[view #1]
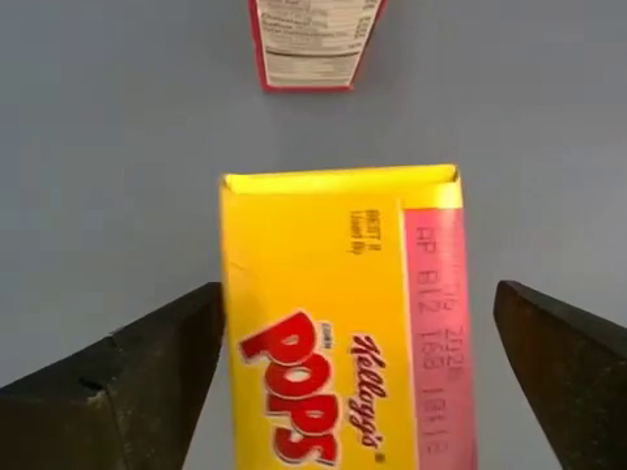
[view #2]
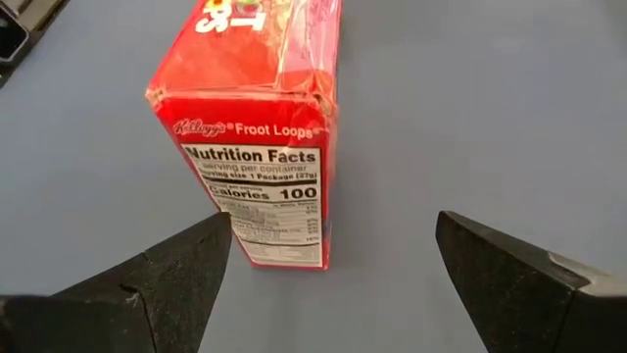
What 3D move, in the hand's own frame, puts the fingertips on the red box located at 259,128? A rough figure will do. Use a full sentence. The gripper-frame move from the fingertips to the red box located at 259,128 is 2 cm to the left, 4 cm up and 2 cm back.
